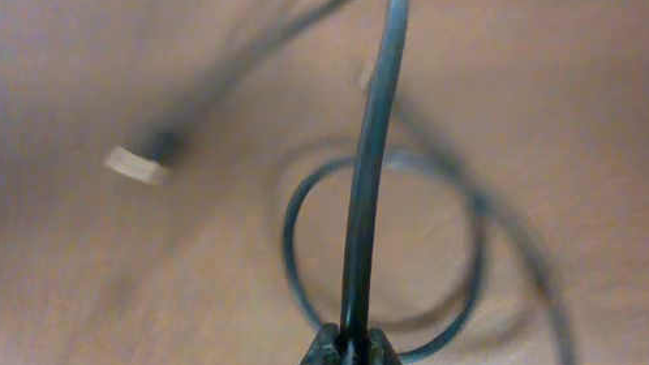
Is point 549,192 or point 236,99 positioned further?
point 236,99

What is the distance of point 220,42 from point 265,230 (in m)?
0.104

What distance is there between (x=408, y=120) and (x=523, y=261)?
9.0cm

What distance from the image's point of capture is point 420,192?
208 mm

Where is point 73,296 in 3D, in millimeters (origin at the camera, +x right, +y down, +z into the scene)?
(-121, 55, 211)

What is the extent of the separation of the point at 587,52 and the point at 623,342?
148mm

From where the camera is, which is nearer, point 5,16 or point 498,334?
point 498,334

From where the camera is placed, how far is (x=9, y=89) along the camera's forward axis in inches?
9.34

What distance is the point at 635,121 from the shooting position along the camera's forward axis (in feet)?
0.676

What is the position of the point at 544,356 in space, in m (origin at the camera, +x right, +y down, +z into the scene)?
(0.102, 0.081, 0.186)

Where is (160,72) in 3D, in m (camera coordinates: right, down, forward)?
(-0.086, -0.058, 0.232)

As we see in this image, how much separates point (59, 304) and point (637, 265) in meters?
0.280

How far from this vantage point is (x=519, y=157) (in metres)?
0.207

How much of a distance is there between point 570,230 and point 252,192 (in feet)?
0.519

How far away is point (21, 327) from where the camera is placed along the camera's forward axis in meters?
0.209

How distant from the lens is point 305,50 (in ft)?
0.750

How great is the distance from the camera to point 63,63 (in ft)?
0.781

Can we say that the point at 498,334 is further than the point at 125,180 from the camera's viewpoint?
No

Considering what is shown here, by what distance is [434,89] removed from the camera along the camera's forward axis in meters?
0.218

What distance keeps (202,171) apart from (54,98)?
90mm

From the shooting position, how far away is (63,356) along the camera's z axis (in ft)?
0.672
